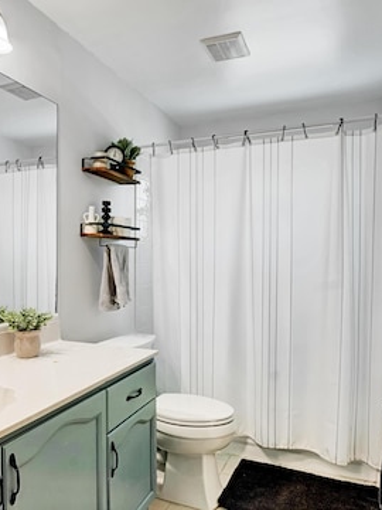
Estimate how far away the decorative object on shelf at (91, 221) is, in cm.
224.8
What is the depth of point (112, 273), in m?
2.430
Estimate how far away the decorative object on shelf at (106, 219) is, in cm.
233.0
